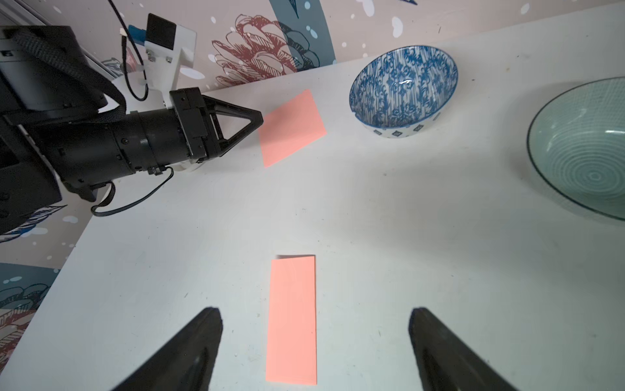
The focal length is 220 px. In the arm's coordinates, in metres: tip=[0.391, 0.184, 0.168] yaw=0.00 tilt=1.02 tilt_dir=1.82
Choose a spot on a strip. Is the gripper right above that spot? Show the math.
Strip: at (292, 318)
Where the gripper would land: (371, 322)
Error right in the picture ≈ -0.091 m
Error up in the picture ≈ 0.003 m
Picture right, in the arm's axes = (cos(yaw), sin(yaw)) = (cos(0.00), sin(0.00)) = (1.000, 0.000)
Picture up, in the arm's axes = (-sin(yaw), cos(yaw)) = (0.000, 1.000)
Move = error right × picture right + error up × picture up = -0.091 × (1.000, 0.000) + 0.003 × (0.000, 1.000) = (-0.091, 0.003) m
Goal = tip + move = (0.391, 0.184) + (-0.091, 0.003) = (0.300, 0.187) m
Distance to move = √((-0.091)² + 0.003²) = 0.091 m
Lined up (within 0.02 m)? 0.091 ≥ 0.02, so no
